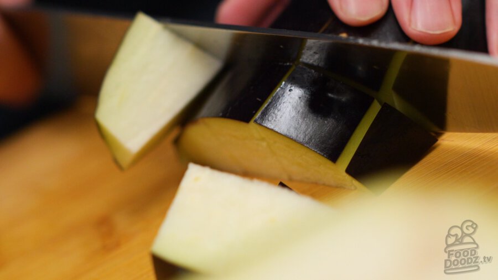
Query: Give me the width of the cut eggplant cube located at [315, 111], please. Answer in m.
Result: The cut eggplant cube located at [315, 111]: about 0.024 m.
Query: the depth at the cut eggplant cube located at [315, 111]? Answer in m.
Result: It's roughly 0.164 m from the lens.
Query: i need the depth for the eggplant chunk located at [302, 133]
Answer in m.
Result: I'd say 0.163 m.
